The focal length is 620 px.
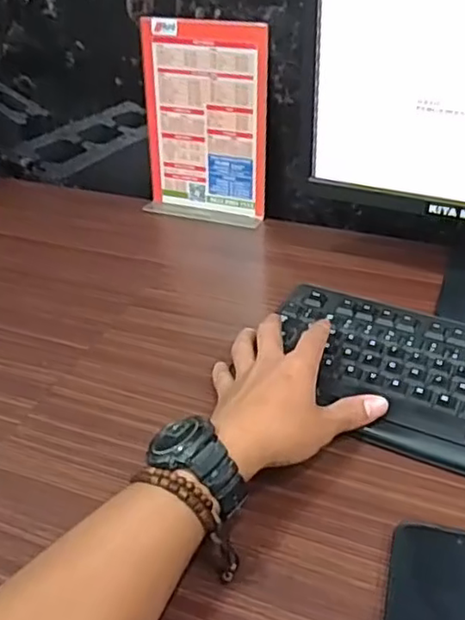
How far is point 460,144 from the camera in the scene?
1.774ft

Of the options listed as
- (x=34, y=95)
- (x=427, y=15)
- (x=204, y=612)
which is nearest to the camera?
(x=204, y=612)

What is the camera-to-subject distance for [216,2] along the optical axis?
2.215ft

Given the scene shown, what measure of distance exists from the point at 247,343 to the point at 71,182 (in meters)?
0.519

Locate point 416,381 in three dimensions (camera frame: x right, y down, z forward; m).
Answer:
(0.145, 0.056, 0.484)

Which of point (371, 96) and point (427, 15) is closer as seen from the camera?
point (427, 15)

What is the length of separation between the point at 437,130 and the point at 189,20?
1.030 feet

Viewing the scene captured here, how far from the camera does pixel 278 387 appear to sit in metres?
0.421

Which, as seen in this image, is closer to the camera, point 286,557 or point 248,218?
point 286,557

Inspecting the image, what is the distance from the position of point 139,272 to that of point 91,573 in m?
0.424

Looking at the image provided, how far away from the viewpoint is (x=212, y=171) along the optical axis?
0.757m

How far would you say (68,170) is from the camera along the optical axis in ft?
2.905

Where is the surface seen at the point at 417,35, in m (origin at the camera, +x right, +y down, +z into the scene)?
(0.151, -0.224, 0.516)

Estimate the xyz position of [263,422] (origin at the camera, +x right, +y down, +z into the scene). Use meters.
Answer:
(0.020, 0.072, 0.396)

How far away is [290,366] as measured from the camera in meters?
0.440

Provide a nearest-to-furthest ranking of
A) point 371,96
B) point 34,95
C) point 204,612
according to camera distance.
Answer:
point 204,612 < point 371,96 < point 34,95

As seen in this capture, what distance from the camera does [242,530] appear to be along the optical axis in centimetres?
40.4

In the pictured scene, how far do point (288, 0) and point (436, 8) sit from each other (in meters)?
0.196

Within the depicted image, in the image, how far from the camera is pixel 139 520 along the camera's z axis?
0.330 meters

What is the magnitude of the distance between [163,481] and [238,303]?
1.102 ft

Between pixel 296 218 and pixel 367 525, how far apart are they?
17.90 inches

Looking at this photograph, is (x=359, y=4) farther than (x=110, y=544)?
Yes

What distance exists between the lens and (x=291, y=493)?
16.86 inches
